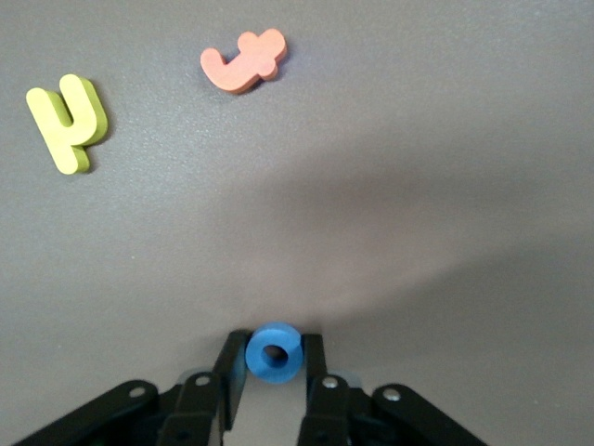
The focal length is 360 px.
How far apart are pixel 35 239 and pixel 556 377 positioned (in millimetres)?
232

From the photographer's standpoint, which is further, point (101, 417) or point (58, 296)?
point (58, 296)

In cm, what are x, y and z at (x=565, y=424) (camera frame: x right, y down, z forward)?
(11.6, 8.7, 15.5)

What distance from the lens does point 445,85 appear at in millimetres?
135

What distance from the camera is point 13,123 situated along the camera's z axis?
0.146 meters

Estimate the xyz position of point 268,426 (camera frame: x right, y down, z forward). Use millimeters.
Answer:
(-14, 92, 164)

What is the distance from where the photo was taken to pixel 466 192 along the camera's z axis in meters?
0.141

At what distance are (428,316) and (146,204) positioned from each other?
12.7cm

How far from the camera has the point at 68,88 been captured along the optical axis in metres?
0.135

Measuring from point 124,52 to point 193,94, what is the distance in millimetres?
31

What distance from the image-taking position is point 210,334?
15.7cm

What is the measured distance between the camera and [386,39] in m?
0.133

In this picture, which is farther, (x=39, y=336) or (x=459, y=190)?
(x=39, y=336)

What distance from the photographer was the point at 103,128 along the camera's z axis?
0.465 feet

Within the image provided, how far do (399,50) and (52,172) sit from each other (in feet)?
0.486

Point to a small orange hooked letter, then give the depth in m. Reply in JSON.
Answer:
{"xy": [243, 60], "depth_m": 0.130}

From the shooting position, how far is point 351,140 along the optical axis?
14.0 centimetres
